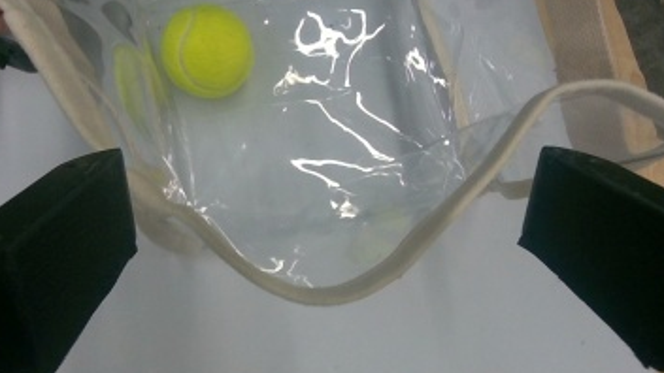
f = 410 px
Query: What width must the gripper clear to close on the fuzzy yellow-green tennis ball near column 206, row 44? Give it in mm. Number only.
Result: 64
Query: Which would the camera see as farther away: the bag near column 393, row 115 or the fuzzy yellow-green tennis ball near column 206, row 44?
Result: bag
